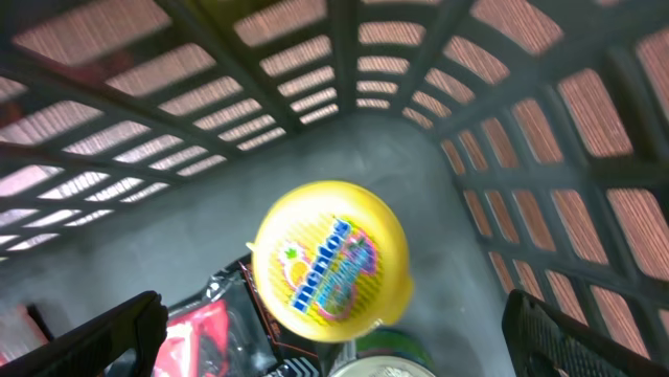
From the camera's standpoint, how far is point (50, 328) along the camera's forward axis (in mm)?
218

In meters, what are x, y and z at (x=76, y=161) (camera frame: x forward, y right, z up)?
(0.120, -0.092, 0.010)

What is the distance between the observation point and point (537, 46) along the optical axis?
8.4 cm

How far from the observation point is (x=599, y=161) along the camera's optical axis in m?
0.09

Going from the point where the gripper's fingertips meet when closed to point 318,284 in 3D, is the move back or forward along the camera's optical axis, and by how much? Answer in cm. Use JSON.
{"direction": "forward", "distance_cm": 1.9}

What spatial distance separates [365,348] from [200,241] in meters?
0.12

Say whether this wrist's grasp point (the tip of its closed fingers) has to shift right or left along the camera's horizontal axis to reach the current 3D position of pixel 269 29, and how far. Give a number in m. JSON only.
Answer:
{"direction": "left", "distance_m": 0.017}

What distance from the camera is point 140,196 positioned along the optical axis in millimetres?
187

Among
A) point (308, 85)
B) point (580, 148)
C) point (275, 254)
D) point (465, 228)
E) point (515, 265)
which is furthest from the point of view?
point (465, 228)

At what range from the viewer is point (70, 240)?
0.683 feet

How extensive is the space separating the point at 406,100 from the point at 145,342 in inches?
5.46

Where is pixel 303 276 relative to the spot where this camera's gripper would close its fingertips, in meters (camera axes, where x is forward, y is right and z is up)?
(0.019, -0.010, 0.004)

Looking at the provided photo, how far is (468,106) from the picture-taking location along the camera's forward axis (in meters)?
0.13

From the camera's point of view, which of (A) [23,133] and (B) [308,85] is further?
(B) [308,85]

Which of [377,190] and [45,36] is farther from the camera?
[377,190]

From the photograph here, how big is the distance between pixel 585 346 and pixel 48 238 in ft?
0.81

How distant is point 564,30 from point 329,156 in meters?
0.14

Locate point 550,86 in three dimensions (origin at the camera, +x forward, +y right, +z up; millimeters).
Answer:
(88, 56, 27)

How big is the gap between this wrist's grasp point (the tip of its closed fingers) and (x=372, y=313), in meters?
0.03

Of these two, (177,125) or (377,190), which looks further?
(377,190)

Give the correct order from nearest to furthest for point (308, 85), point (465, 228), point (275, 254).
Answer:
1. point (275, 254)
2. point (308, 85)
3. point (465, 228)

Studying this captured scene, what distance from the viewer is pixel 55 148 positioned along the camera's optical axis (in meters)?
0.10

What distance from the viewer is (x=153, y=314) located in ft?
0.30

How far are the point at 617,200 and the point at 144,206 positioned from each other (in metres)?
0.22

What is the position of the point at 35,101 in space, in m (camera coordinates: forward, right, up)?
(0.081, -0.072, 0.021)

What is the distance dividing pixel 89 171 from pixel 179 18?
0.09 meters

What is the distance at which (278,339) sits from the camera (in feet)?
0.65
